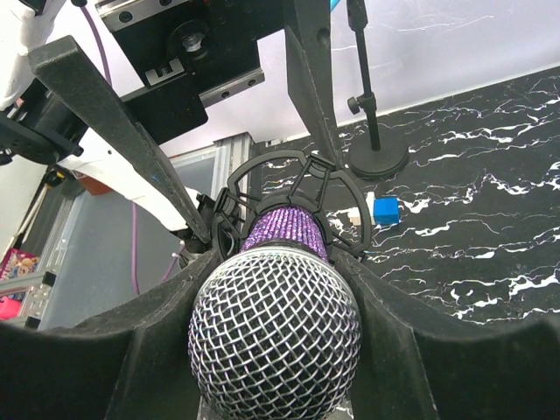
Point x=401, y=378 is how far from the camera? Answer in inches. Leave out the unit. 3
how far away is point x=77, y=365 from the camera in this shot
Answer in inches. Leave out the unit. 2
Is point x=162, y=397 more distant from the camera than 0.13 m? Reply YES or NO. NO
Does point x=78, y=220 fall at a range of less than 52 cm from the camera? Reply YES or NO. NO
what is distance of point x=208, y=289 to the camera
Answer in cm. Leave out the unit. 10
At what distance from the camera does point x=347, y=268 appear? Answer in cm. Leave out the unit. 12
